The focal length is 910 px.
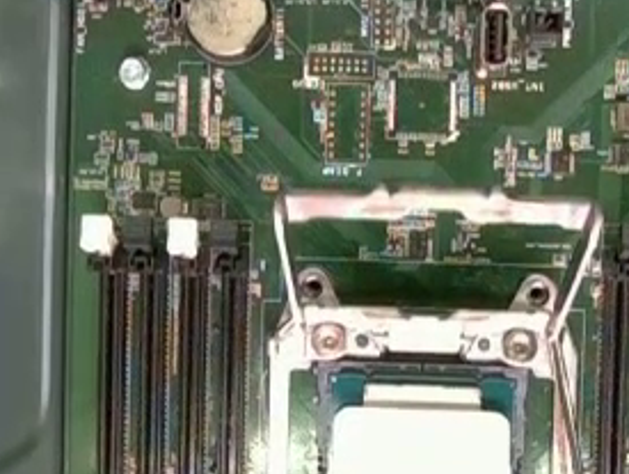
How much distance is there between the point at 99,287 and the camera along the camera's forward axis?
0.227 metres

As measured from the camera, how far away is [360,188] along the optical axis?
0.224m

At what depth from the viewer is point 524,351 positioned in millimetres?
216

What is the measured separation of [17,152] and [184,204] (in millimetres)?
42

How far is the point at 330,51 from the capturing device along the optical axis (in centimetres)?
22.5

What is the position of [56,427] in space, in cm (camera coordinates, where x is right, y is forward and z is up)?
(-6.5, 23.3, -4.8)

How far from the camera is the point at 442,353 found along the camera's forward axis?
0.220 metres

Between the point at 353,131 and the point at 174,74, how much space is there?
47mm

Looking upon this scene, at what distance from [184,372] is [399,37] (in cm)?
9.9

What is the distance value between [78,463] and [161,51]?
107 millimetres

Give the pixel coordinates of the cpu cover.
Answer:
(426,337)

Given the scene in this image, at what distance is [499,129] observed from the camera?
0.221m

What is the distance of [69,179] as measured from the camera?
0.233 meters

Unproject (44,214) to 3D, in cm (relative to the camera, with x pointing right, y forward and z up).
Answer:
(-6.6, 22.6, 0.6)

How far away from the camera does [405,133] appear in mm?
224
